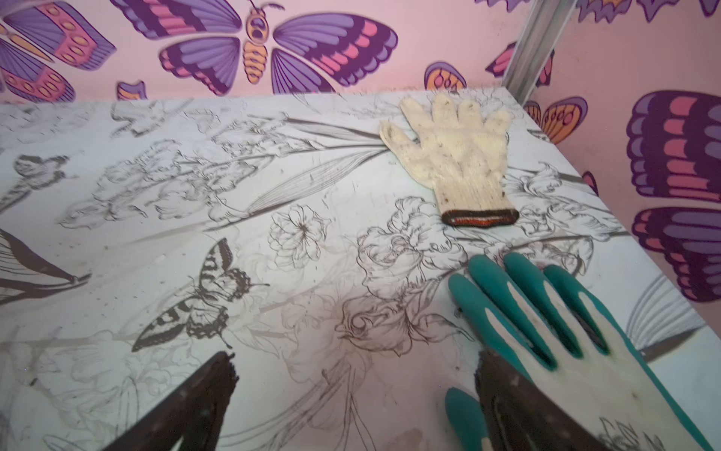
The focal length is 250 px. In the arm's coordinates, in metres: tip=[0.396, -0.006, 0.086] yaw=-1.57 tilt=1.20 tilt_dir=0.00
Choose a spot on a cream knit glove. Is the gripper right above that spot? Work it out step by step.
Cream knit glove: pixel (453, 156)
Going straight down, the gripper lands at: (357, 404)
Gap right in the image: about 0.106 m
Gap up in the image: about 0.210 m
Image right, in the arm's axes = (cos(yaw), sin(yaw)) = (cos(-1.57), sin(-1.57)) = (0.001, -1.000)
Image up, in the arm's axes = (-sin(yaw), cos(yaw)) = (1.000, 0.001)
Move = gap right * image right + gap up * image up = 0.106 * (0.001, -1.000) + 0.210 * (1.000, 0.001) = (0.210, -0.106) m
Goal = tip + move = (0.396, -0.006) + (0.210, -0.106) = (0.606, -0.112) m
Distance to move = sqrt(0.210^2 + (-0.106)^2) = 0.235 m
Lined up (within 0.02 m)? 0.235 >= 0.02, so no
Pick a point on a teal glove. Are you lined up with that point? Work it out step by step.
Teal glove: pixel (546, 332)
Going straight down, the gripper lands at: (357, 404)
Gap right in the image: about 0.114 m
Gap up in the image: about 0.030 m
Image right, in the arm's axes = (cos(yaw), sin(yaw)) = (cos(-1.57), sin(-1.57)) = (0.001, -1.000)
Image up, in the arm's axes = (-sin(yaw), cos(yaw)) = (1.000, 0.001)
Move = gap right * image right + gap up * image up = 0.114 * (0.001, -1.000) + 0.030 * (1.000, 0.001) = (0.030, -0.114) m
Goal = tip + move = (0.396, -0.006) + (0.030, -0.114) = (0.426, -0.120) m
Distance to move = sqrt(0.030^2 + (-0.114)^2) = 0.118 m
Lined up (within 0.02 m)? 0.118 >= 0.02, so no
